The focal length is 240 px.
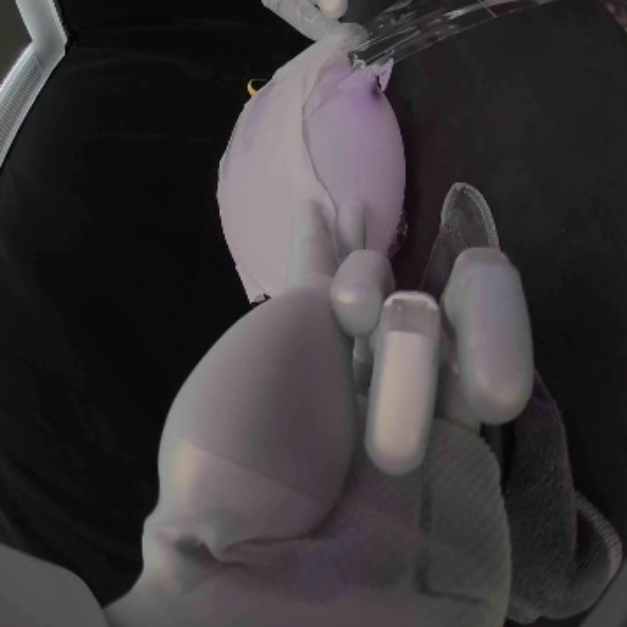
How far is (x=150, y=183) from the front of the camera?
63.2cm

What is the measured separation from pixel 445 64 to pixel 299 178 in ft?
0.47

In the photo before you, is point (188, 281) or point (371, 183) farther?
point (188, 281)

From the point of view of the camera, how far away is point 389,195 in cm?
14.2

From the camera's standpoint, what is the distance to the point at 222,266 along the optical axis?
2.171 feet

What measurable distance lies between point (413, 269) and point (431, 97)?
11.5 cm

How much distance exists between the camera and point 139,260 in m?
0.59

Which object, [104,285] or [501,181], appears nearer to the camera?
[501,181]

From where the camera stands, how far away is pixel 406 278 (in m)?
0.19

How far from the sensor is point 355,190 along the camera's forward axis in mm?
131

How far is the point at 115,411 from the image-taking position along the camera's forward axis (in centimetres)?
49.9

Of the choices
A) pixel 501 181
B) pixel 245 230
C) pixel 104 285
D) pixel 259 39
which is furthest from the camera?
pixel 259 39

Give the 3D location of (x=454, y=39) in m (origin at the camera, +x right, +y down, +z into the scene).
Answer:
(0.108, -0.154, 0.108)

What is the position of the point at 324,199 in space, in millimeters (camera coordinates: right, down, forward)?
(6, -52, 128)

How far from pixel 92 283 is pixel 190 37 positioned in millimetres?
1003

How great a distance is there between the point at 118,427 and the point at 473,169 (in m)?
0.80

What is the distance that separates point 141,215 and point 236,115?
0.47m

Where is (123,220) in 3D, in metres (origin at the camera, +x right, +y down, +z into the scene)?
(-0.617, -0.227, 0.594)

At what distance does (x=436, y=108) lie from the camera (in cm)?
14.1

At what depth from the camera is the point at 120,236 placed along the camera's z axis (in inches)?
23.04

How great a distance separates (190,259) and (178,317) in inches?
5.68

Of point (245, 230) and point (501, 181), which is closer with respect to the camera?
point (501, 181)

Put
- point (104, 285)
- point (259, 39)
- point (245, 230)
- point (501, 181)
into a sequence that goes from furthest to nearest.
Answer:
1. point (259, 39)
2. point (104, 285)
3. point (245, 230)
4. point (501, 181)
